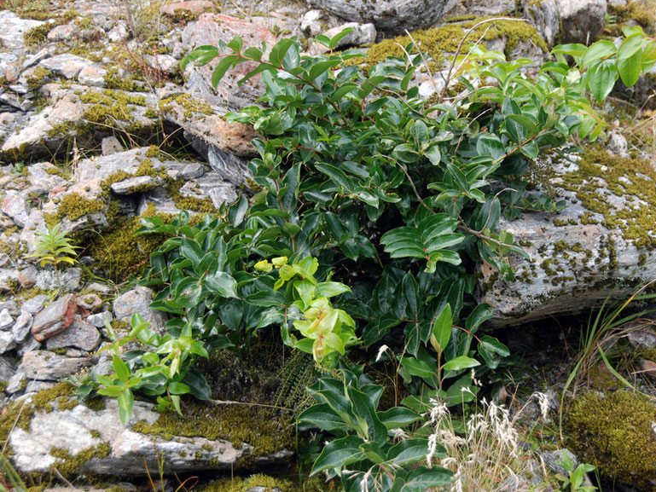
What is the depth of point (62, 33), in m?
5.051
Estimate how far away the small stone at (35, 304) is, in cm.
289.6
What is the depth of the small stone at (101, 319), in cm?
291.2
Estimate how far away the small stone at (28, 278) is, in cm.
304.9
